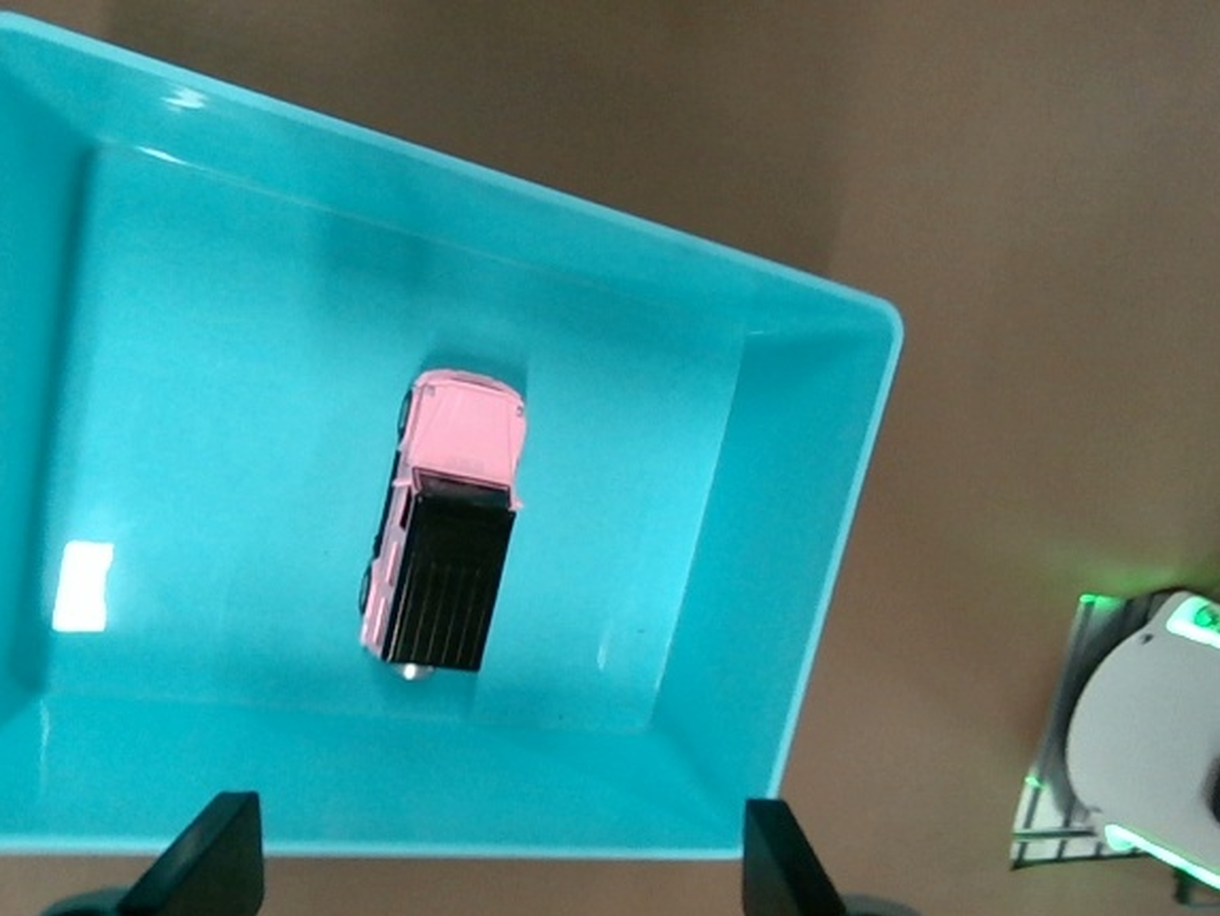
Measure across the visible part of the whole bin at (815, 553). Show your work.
Actual size ≈ 24.1 cm
Edge pixels: (348, 852), (427, 151)
Size in the image = √((427 − 348)² + (852 − 151)²) = 705 px
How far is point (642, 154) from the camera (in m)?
0.380
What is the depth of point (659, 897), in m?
0.471
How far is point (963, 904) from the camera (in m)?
0.559
